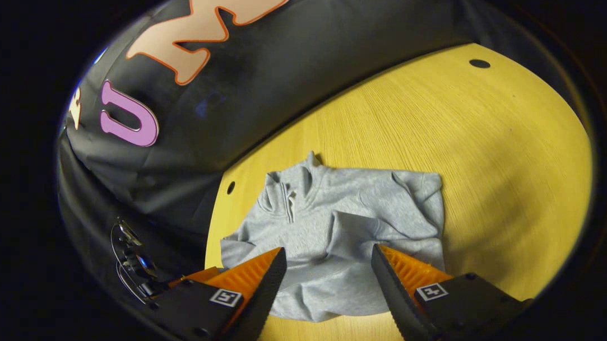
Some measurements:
Looking at this photo, what's the depth of the spot at pixel 172,160?
[A] 28.3 cm
[B] 17.3 cm
[C] 46.4 cm
[C]
Estimate how far from the lens the yellow wooden table at 470,153 is.
[A] 7.2 cm
[B] 10.4 cm
[C] 15.2 cm
[D] 4.9 cm
[C]
how far away is the spot at pixel 462,111 from the camera in this shot
[A] 10.7 cm
[B] 6.4 cm
[C] 18.0 cm
[C]
